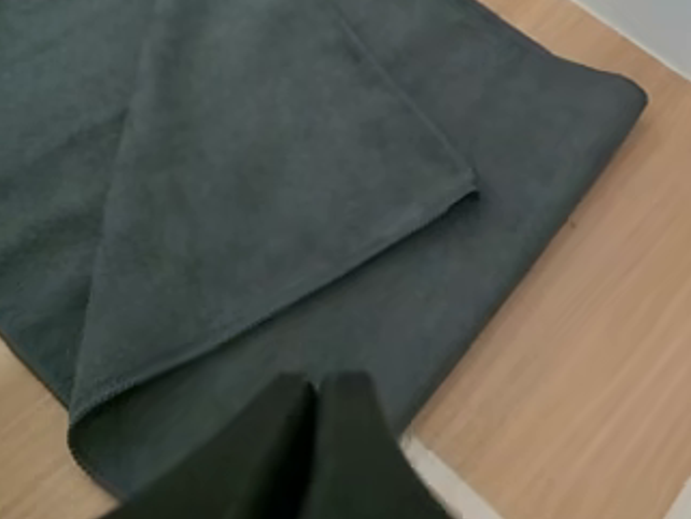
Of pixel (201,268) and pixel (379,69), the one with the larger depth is pixel (379,69).
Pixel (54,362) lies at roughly 39.4 centimeters from the camera.
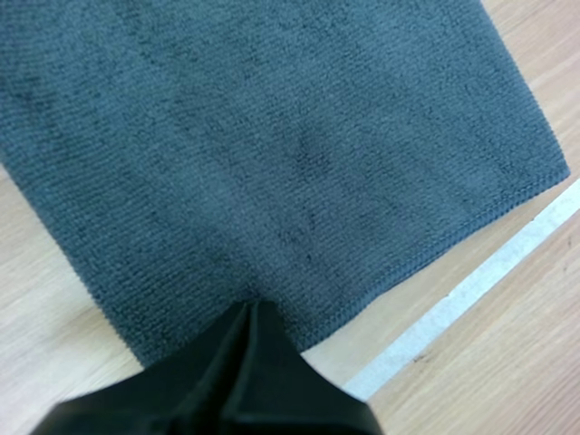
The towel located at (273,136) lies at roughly 12.7 centimeters from the camera.
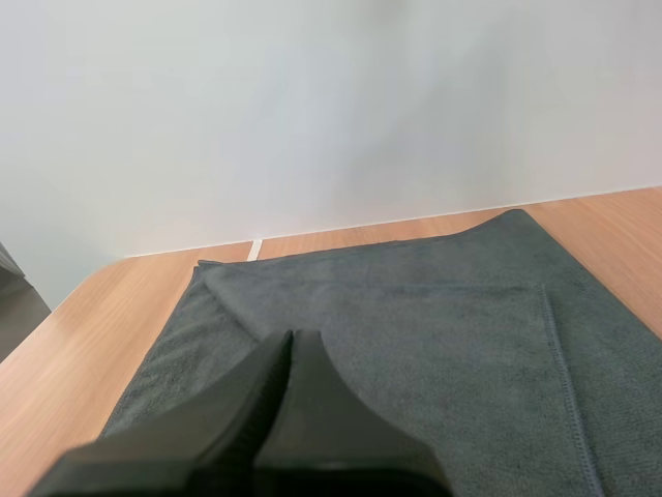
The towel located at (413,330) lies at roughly 31.6 centimeters from the camera.
